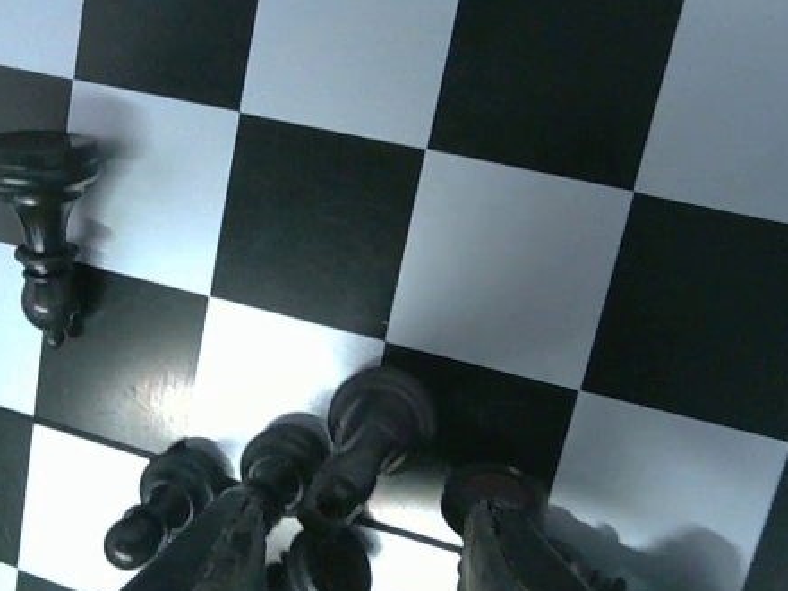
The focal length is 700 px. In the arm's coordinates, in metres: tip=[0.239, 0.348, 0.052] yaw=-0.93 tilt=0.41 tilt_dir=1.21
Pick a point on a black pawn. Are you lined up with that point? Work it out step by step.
Black pawn: pixel (380, 418)
Spot straight below the gripper: (371, 520)
Error right in the image ≈ 0.000 m
Error up in the image ≈ 0.013 m
Image right, in the arm's axes = (cos(yaw), sin(yaw)) = (cos(-0.93), sin(-0.93)) = (0.598, -0.802)
Image up, in the arm's axes = (-sin(yaw), cos(yaw)) = (0.802, 0.598)
Move = error right × image right + error up × image up = 0.000 × (0.598, -0.802) + 0.013 × (0.802, 0.598) = (0.010, 0.008) m
Goal = tip + move = (0.239, 0.348) + (0.010, 0.008) = (0.249, 0.356) m
Length of the move = √(0.010² + 0.008²) = 0.013 m
Lined up (within 0.02 m)? 0.013 < 0.02, so yes
